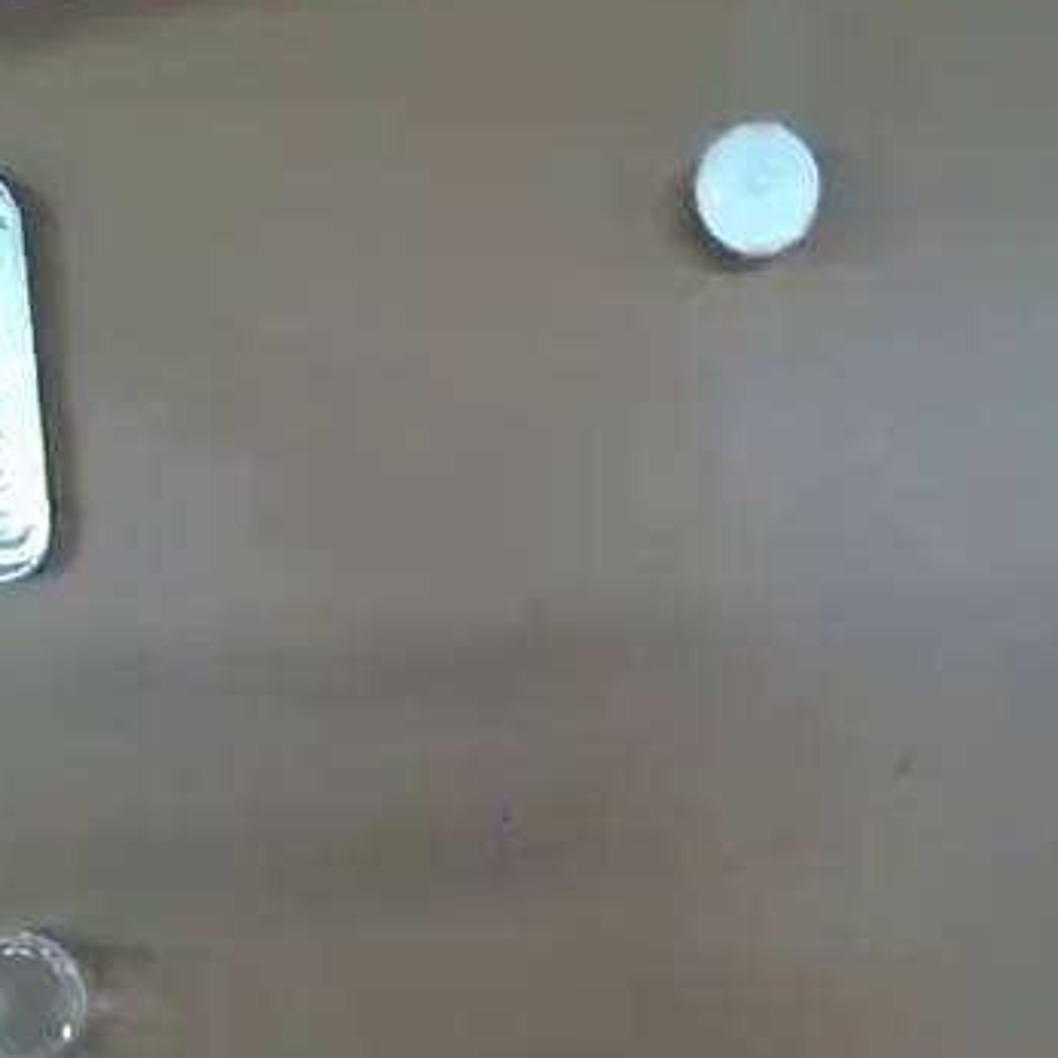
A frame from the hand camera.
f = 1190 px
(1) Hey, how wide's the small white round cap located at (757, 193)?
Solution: 5.4 cm.
